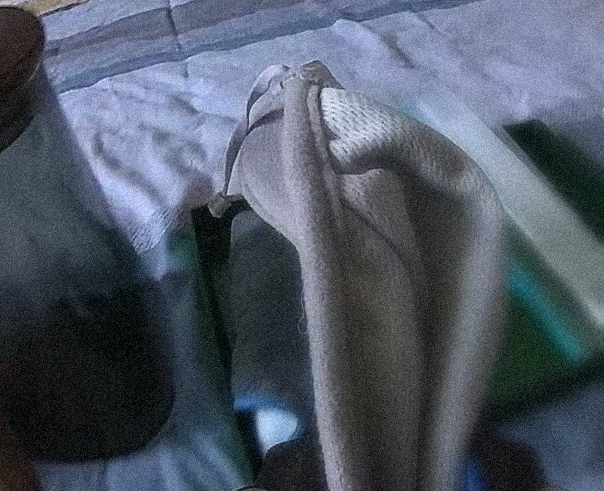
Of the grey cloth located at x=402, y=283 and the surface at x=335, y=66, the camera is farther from the surface at x=335, y=66.
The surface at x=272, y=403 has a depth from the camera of 26.0 cm.
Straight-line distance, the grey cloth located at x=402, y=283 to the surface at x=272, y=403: 17.4 cm.
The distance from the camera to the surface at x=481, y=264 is 10.9 cm.
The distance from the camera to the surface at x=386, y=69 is 57.4 cm.
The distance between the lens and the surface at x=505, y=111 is 49.7 cm.
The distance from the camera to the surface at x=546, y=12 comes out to 68.1 cm.
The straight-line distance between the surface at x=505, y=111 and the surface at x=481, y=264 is 44.1 cm.
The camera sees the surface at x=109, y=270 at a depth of 26.9 cm.
